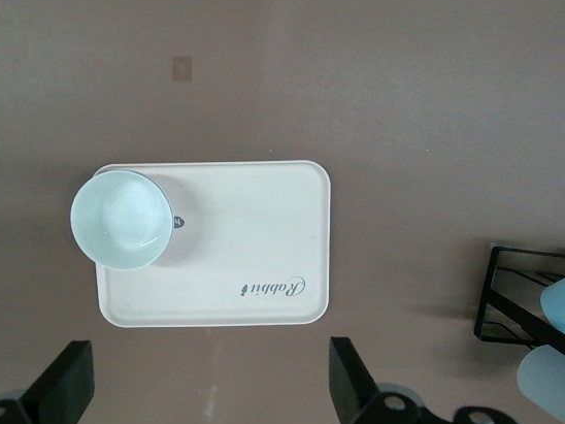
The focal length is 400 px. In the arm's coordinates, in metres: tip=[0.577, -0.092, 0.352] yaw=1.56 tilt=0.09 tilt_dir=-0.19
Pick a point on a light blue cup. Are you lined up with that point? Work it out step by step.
Light blue cup: at (122, 214)
Where the gripper would land: (234, 194)
Offset right in the picture ≈ -0.142 m
Offset up in the picture ≈ -0.019 m
Picture right, in the arm's axes = (cos(yaw), sin(yaw)) = (cos(1.56), sin(1.56)) = (0.011, 1.000)
Picture up, in the arm's axes = (-sin(yaw), cos(yaw)) = (-1.000, 0.011)
Move = offset right × picture right + offset up × picture up = -0.142 × (0.011, 1.000) + (-0.019) × (-1.000, 0.011) = (0.017, -0.142) m
New position = tip + move = (0.577, -0.092) + (0.017, -0.142) = (0.594, -0.234) m
Length of the move = √(0.017² + (-0.142)²) = 0.143 m
Lined up (within 0.02 m)? 0.143 ≥ 0.02, so no
